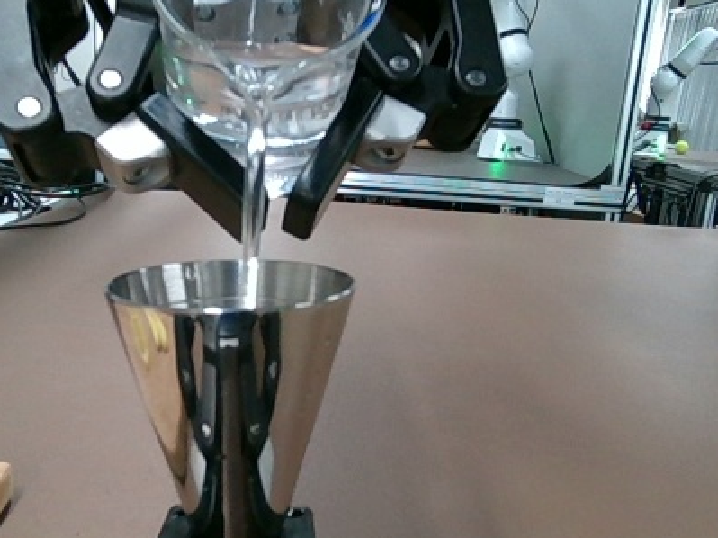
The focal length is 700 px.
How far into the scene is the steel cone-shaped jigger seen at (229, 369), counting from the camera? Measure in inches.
4 inches
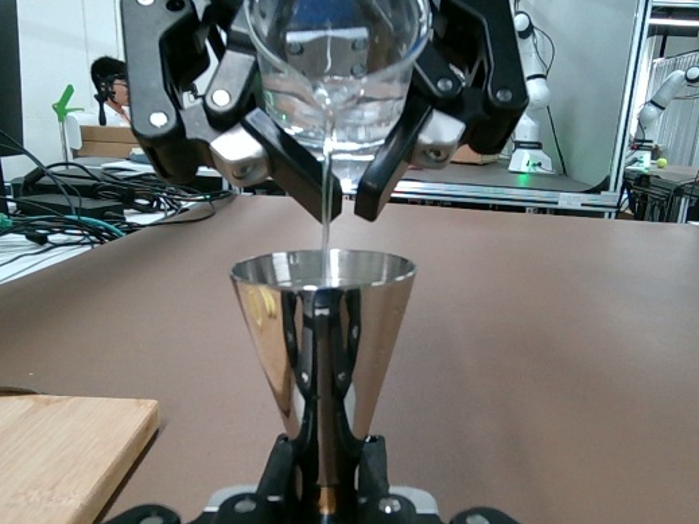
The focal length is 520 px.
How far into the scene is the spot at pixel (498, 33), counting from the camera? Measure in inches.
9 inches
